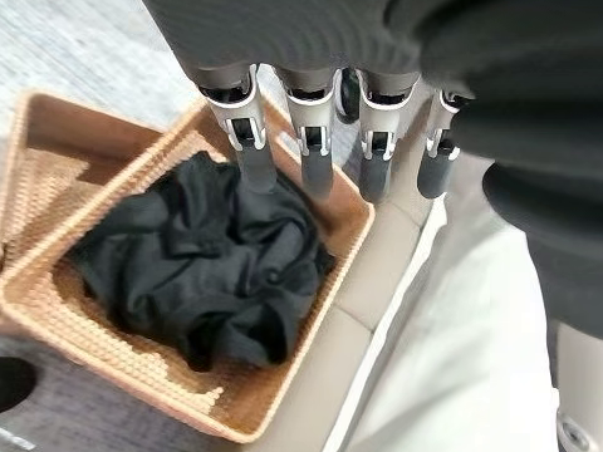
Prompt: Depth reading at the surface at column 21, row 24?
Response: approx. 26.5 inches

Prompt: Tell me how far into the scene the surface at column 479, row 229 sits, measured from the camera.
Response: approx. 24.3 inches

Prompt: what depth is the surface at column 483, row 314 at
Response: approx. 18.9 inches

